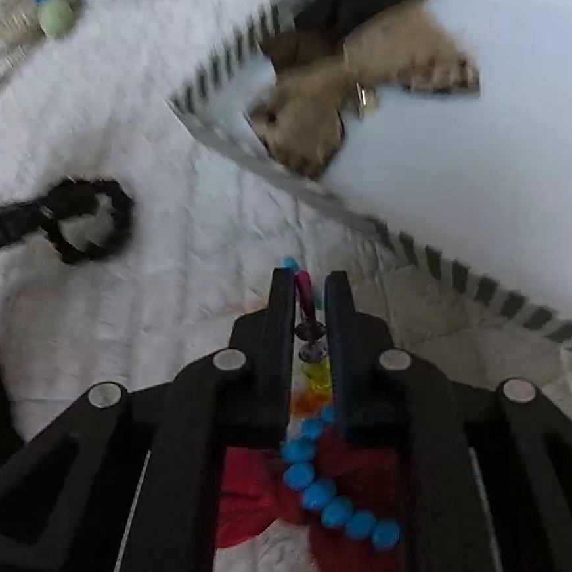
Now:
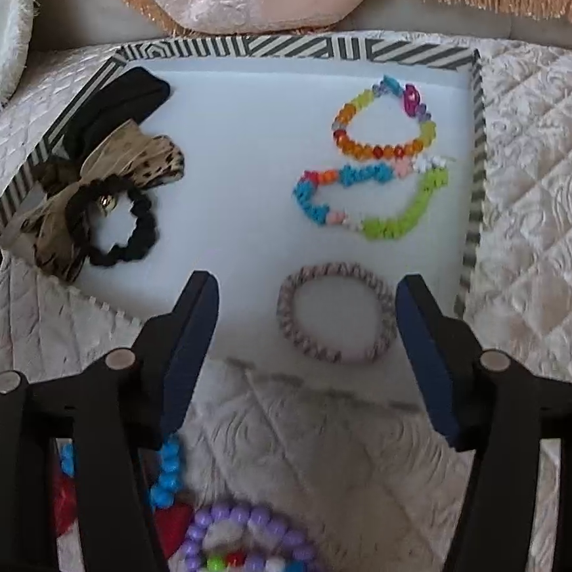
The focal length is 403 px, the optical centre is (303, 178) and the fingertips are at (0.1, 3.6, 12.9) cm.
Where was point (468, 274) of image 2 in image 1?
out of view
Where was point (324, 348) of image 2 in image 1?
out of view
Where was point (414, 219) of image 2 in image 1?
out of view
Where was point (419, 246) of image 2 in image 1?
out of view
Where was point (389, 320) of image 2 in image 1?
out of view
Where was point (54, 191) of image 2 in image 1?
[292, 71]
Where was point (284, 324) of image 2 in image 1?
out of view
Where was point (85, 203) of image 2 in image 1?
[337, 96]
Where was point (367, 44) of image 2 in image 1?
out of view
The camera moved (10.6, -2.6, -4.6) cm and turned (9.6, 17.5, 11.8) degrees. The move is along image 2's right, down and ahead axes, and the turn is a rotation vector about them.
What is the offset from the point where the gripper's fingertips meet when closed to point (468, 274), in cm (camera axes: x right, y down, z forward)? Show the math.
Match in image 1: out of view, so can't triangulate
Depth ≈ 16.1 cm
Right of the camera ≈ 7.2 cm
Down from the camera ≈ 4.2 cm
Offset = (right, down, depth) - fingertips = (7.2, 4.2, 16.1) - (0.1, 3.6, 12.9) = (7.1, 0.6, 3.2) cm
Between the fingers? no
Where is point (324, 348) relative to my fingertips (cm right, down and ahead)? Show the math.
Match in image 1: out of view, so can't triangulate
Depth ≈ 18.0 cm
Right of the camera ≈ 1.0 cm
Down from the camera ≈ 8.1 cm
Offset = (right, down, depth) - fingertips = (1.0, 8.1, 18.0) - (0.1, 3.6, 12.9) = (0.9, 4.5, 5.1) cm
Between the fingers? no
